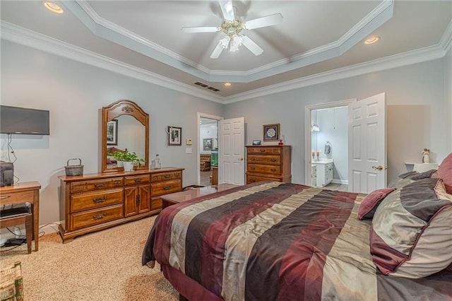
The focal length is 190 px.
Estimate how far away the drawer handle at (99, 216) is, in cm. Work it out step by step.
Edge pixels: (93, 218), (105, 214)
Physical span ~ 18.2 cm
Span in the image = sqrt((105 - 93)**2 + (218 - 214)**2) = 13 px
Depth = focal length * physical span / span in the image = 190 * 18.2 / 13 = 266.0 cm
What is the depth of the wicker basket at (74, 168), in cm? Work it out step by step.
Edge pixels: (64, 167), (83, 167)
Physical span ~ 26.7 cm
Span in the image = 83 - 64 = 19 px
Depth = focal length * physical span / span in the image = 190 * 26.7 / 19 = 267.0 cm
